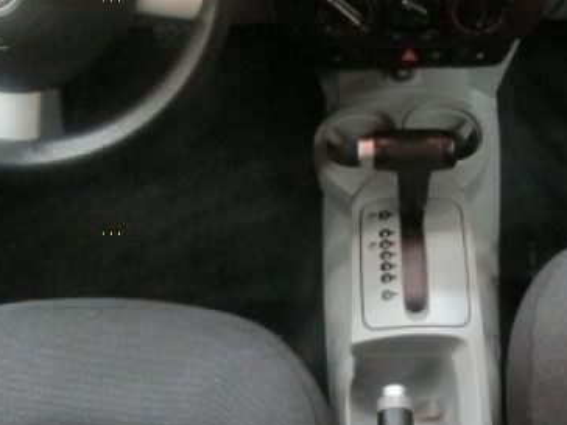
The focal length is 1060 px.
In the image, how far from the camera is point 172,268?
1.56 m

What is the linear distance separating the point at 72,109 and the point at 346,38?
2.32 ft

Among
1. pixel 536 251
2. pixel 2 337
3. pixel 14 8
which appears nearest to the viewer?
pixel 14 8

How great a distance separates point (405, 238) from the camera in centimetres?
117

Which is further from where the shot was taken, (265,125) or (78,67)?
(265,125)

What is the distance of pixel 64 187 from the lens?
5.39 ft

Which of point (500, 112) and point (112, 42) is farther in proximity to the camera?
point (500, 112)

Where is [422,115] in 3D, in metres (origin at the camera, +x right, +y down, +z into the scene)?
(0.16, -0.11, 1.23)

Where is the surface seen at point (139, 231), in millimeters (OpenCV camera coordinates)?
(-209, 26, 1595)

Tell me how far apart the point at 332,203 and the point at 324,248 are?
0.07 meters

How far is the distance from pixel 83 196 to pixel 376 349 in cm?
66

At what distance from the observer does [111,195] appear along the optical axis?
1631 mm

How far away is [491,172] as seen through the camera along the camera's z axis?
4.32 ft

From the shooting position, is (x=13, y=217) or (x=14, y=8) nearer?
(x=14, y=8)

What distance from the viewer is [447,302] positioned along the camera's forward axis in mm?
1118

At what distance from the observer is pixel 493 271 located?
1259 millimetres

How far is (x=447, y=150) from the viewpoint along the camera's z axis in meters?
1.06

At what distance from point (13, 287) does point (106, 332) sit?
62 centimetres

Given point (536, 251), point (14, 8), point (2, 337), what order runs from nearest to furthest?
point (14, 8), point (2, 337), point (536, 251)

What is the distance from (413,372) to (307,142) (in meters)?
0.55

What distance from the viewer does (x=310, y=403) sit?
3.11ft

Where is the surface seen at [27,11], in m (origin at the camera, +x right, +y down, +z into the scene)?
(-0.18, -0.15, 0.79)

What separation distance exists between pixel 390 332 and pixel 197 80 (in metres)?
0.41
